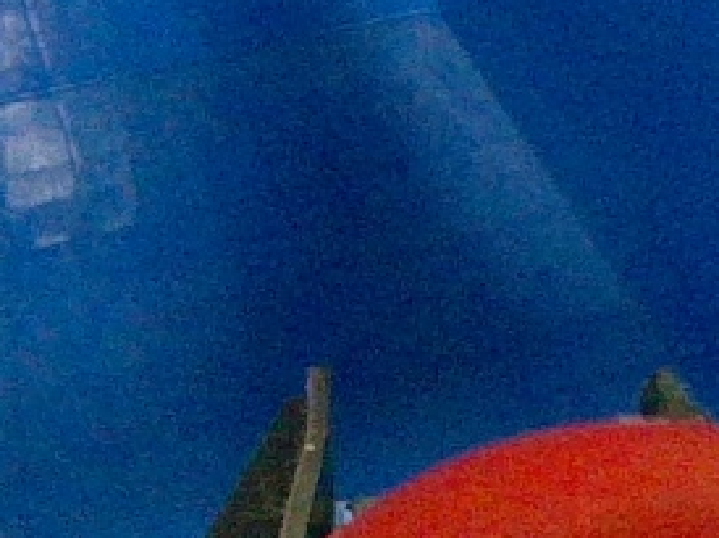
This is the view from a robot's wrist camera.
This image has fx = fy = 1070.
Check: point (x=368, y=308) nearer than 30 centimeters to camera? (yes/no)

No

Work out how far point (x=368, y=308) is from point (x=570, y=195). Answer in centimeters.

~10.7 centimeters

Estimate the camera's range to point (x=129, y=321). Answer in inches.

~17.9 inches

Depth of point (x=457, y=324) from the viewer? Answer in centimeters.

~44.0 centimeters

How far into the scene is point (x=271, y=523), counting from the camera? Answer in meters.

~0.080 meters

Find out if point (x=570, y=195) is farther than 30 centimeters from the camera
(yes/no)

Yes

